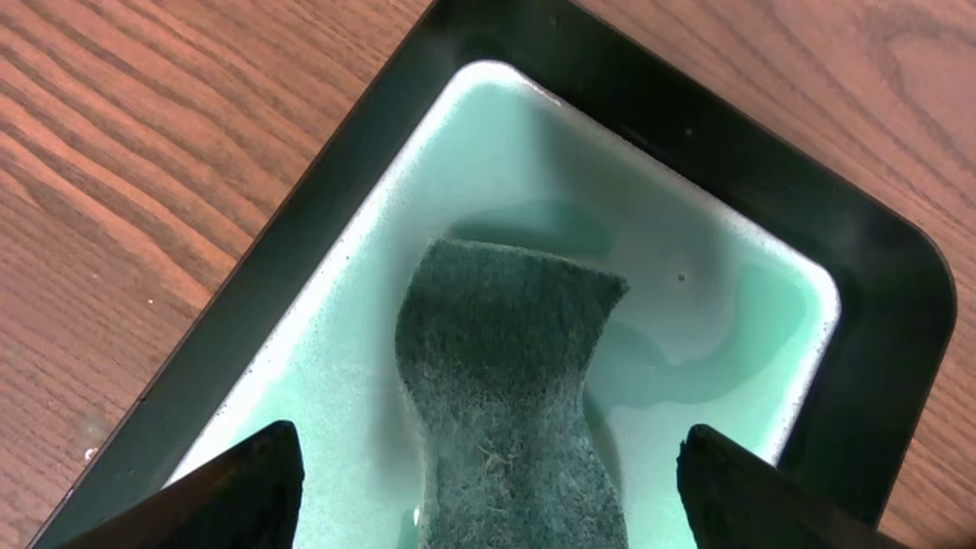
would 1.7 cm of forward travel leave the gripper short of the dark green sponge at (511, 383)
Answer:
yes
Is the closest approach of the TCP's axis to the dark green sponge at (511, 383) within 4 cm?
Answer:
yes
